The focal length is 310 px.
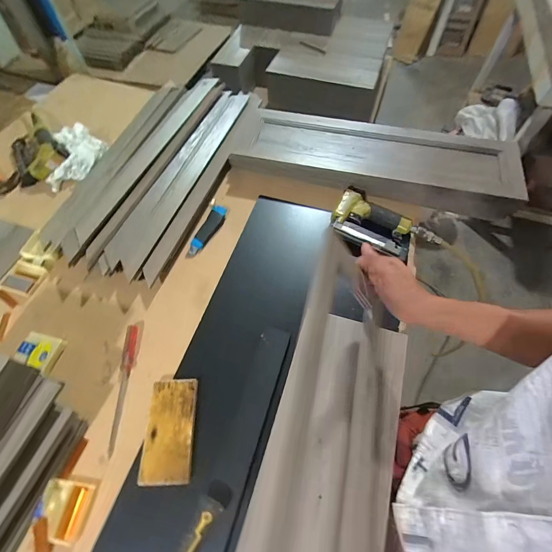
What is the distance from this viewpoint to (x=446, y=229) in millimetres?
1811

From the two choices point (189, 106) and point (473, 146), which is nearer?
point (473, 146)

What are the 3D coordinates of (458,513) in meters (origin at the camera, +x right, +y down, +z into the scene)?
(0.164, 0.214, 0.279)

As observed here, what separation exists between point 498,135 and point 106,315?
7.765 feet

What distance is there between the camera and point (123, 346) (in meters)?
0.59

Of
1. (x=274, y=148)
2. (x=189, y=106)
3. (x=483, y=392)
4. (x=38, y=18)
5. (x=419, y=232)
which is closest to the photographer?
(x=483, y=392)

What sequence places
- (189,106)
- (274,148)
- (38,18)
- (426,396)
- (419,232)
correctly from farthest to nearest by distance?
(38,18) → (426,396) → (189,106) → (274,148) → (419,232)

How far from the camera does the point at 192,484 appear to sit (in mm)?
469

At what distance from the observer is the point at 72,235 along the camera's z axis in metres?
0.65

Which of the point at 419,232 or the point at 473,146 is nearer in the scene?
the point at 419,232

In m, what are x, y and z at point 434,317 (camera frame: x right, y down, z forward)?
(0.223, 0.058, 0.436)

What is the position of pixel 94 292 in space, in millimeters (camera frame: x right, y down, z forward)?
(-382, 35, 652)

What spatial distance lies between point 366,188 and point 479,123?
172.4 cm

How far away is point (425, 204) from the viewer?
0.75m

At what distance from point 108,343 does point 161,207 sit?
0.31m

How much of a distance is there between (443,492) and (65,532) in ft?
1.71

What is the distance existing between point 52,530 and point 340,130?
0.98 m

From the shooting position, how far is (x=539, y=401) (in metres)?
0.25

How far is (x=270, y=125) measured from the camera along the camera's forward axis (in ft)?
2.77

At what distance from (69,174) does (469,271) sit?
2078 millimetres

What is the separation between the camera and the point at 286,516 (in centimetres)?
45.0

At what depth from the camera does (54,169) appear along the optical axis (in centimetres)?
78.3

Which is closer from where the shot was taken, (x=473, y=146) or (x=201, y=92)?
(x=473, y=146)
